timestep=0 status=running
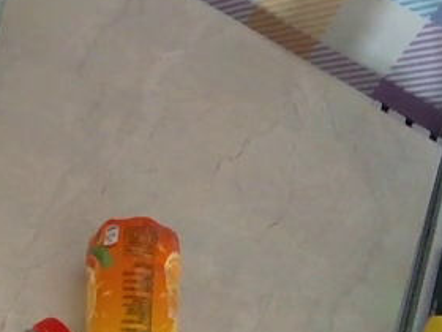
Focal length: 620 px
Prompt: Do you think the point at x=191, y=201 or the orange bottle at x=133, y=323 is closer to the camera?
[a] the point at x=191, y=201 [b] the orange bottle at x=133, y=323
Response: b

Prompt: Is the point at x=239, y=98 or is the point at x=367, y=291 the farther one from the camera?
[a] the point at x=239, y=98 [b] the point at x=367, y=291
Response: a

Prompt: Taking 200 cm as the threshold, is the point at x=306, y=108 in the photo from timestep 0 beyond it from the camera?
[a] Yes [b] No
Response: b

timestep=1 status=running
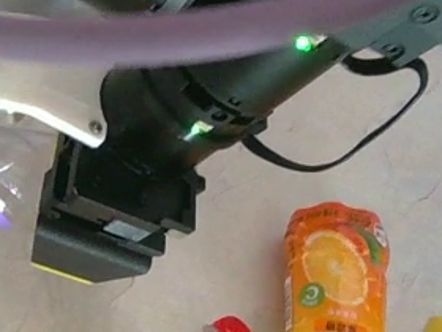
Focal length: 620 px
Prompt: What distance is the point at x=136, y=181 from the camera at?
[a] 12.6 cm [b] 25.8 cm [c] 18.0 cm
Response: b

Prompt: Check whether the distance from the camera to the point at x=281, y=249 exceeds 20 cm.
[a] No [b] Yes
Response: b

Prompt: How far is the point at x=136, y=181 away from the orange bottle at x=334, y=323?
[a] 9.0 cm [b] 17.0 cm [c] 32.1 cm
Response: b

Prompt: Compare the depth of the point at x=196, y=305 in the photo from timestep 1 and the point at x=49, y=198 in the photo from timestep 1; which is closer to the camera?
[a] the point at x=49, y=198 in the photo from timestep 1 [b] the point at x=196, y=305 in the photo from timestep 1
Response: a

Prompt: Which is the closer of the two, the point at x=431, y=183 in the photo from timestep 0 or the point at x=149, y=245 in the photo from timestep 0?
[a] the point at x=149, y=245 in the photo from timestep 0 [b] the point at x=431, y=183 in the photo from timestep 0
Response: a

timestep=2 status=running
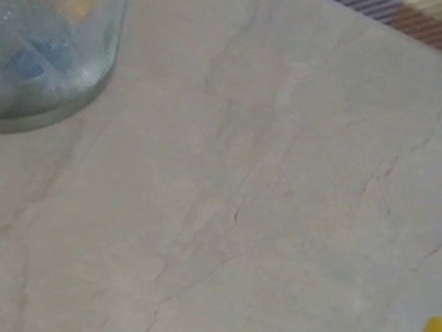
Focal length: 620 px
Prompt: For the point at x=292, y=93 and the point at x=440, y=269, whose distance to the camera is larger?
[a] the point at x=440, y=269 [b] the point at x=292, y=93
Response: b

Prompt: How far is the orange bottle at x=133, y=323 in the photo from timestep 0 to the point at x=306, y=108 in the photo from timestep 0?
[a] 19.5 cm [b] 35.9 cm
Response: b

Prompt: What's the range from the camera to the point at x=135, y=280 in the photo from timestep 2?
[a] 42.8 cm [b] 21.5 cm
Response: a

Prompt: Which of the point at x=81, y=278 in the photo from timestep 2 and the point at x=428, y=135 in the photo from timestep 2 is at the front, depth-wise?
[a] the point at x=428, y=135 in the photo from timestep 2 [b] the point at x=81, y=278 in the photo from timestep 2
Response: b

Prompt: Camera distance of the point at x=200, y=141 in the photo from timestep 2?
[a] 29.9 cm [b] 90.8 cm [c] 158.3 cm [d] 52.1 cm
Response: d

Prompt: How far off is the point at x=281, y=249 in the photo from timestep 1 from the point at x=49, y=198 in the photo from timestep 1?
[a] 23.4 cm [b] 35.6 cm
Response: a

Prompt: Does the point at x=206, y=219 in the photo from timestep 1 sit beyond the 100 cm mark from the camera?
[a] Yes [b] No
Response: b

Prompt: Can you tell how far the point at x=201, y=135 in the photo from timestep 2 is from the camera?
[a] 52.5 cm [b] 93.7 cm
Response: a

